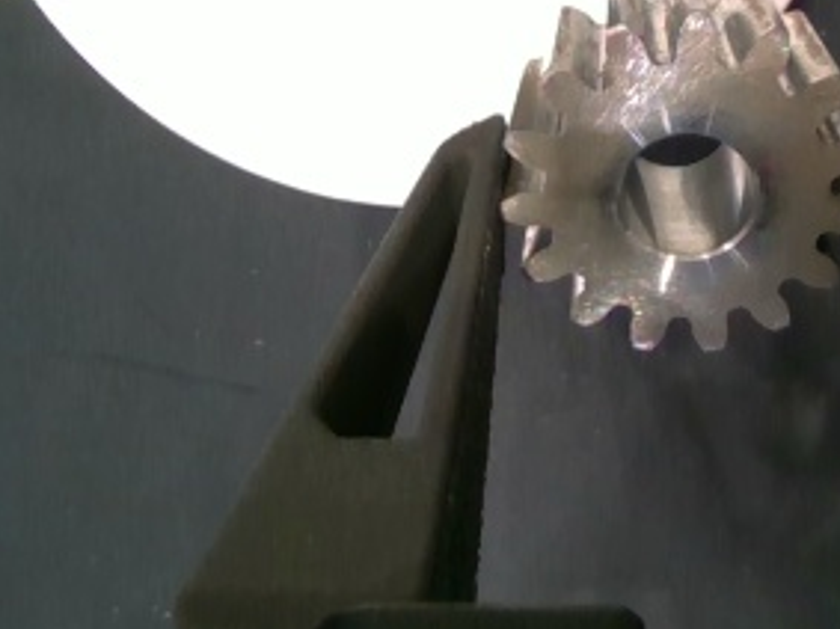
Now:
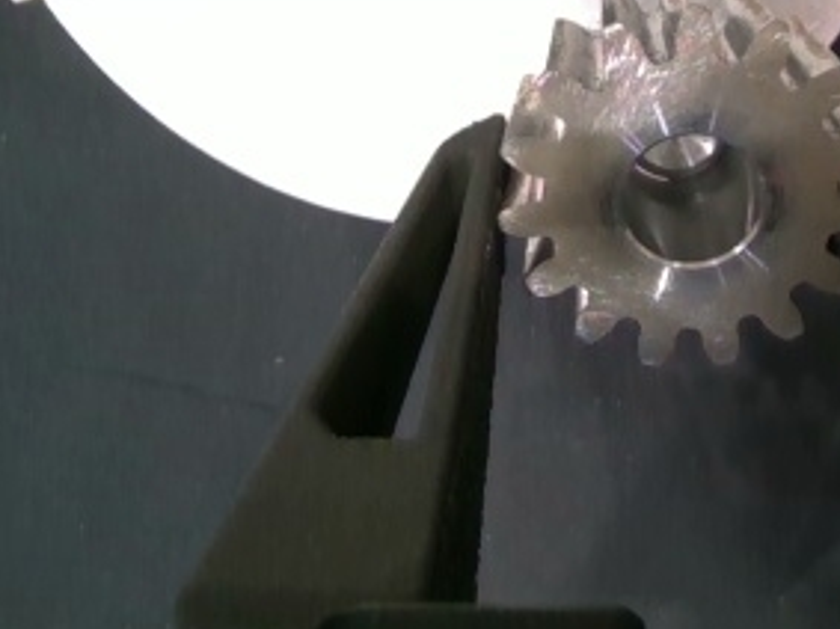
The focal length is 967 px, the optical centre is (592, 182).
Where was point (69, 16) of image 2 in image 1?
[55, 11]
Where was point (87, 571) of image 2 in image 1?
[76, 553]
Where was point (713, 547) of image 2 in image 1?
[680, 517]
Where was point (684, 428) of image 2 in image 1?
[648, 401]
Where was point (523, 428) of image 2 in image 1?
[495, 404]
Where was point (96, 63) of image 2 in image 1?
[81, 58]
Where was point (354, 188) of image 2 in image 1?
[328, 172]
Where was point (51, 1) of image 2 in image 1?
out of view
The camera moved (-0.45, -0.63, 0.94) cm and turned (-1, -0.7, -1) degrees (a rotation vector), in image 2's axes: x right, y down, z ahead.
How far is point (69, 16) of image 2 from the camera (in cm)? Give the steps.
Same point in image 1: (55, 11)
Lens distortion: small
Without the rotation = (55, 11) rotated by (1, 0.7, 1) degrees = (72, -14)
Shift in y = -14 − 16 = -30 px
Pixels from centre = -14 − 182 = -196 px
Depth = (focal length × move down − pixels from centre × move ahead) ÷ shift = (967 × (-0.63) − (-196) × 0.94) ÷ (-30) = (-609.21 − (-184.24)) ÷ (-30) = -424.97 ÷ (-30) = 14.2 cm
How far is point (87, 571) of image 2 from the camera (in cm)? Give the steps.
Same point in image 1: (76, 553)
Lens distortion: small
Without the rotation = (76, 553) rotated by (1, 0.7, 1) degrees = (88, 523)
Shift in y = 523 − 571 = -48 px
Pixels from centre = 523 − 182 = 341 px
Depth = (focal length × move down − pixels from centre × move ahead) ÷ shift = (967 × (-0.63) − 341 × 0.94) ÷ (-48) = (-609.21 − 320.54) ÷ (-48) = -929.75 ÷ (-48) = 19.4 cm
